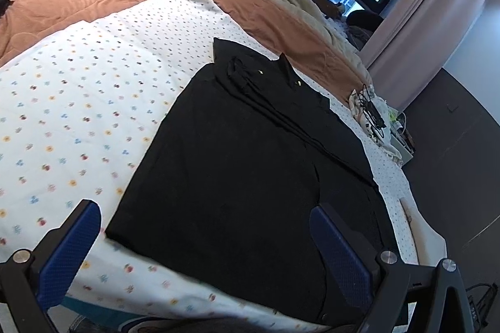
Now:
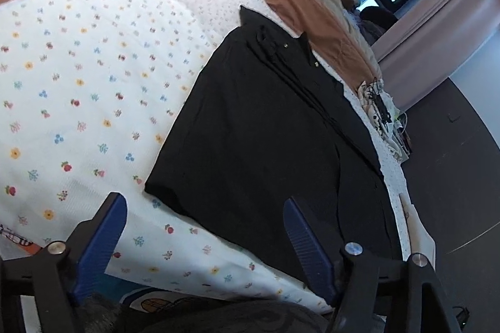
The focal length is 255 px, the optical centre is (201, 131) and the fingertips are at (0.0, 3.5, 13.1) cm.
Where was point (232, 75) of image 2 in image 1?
[196, 117]
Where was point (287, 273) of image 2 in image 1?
[254, 301]
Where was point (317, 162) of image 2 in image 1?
[288, 190]
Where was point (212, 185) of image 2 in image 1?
[166, 229]
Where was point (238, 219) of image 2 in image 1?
[195, 257]
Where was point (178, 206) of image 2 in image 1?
[136, 250]
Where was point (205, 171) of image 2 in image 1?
[158, 218]
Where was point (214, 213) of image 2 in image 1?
[172, 253]
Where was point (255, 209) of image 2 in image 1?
[213, 246]
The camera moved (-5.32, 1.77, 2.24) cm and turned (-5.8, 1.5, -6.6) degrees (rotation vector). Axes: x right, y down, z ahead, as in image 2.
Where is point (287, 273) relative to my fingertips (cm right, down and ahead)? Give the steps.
Same point in image 1: (254, 301)
Lens distortion: too large to triangulate
Estimated depth ≈ 19.8 cm
Right of the camera ≈ 7.8 cm
Down from the camera ≈ 13.0 cm
Offset = (right, down, depth) − fingertips = (7.8, 13.0, 19.8) − (0.0, 3.5, 13.1) = (7.8, 9.5, 6.7) cm
Between the fingers? no
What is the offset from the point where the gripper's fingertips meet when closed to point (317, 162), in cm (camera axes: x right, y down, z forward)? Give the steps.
Same point in image 1: (288, 190)
Lens distortion: too large to triangulate
Estimated depth ≈ 32.1 cm
Right of the camera ≈ 15.7 cm
Down from the camera ≈ 4.2 cm
Offset = (right, down, depth) − fingertips = (15.7, 4.2, 32.1) − (0.0, 3.5, 13.1) = (15.7, 0.7, 19.0) cm
Between the fingers? no
